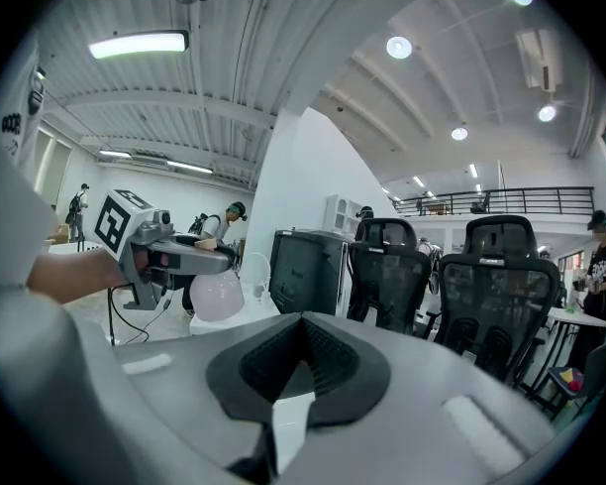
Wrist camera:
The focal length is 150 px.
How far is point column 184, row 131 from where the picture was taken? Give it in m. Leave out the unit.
1.994
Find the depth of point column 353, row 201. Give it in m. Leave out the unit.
2.623
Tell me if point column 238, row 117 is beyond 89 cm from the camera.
yes
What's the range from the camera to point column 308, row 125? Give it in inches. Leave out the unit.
92.5
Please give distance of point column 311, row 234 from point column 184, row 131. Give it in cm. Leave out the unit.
321.1
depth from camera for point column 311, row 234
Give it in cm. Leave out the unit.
107.5
